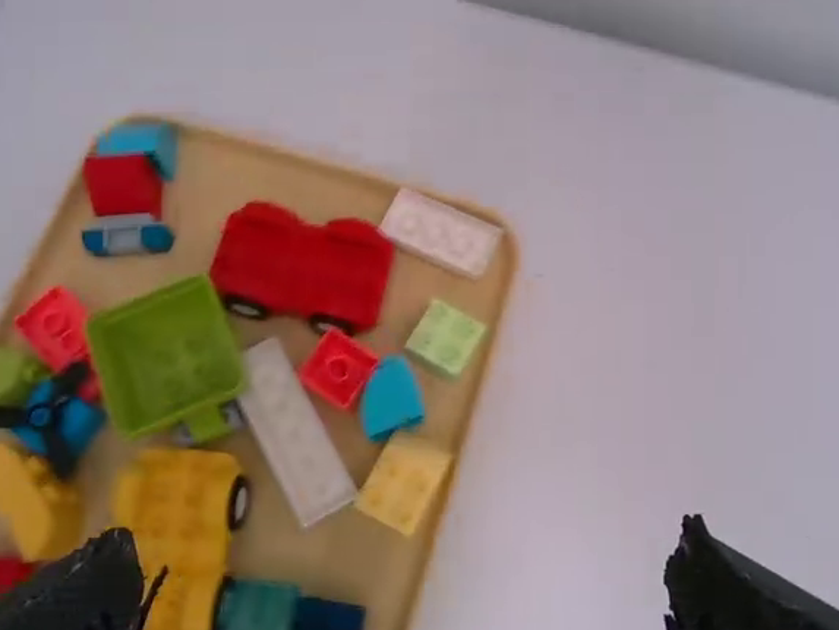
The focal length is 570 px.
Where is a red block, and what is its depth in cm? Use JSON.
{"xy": [336, 372], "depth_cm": 29.5}
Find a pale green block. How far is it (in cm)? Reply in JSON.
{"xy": [447, 336], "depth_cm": 30.3}
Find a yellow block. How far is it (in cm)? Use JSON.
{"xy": [401, 488], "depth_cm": 28.1}
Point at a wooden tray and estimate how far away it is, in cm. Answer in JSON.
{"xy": [349, 558], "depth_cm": 29.1}
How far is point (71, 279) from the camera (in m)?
0.33
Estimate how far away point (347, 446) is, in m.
0.31
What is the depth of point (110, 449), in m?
0.31
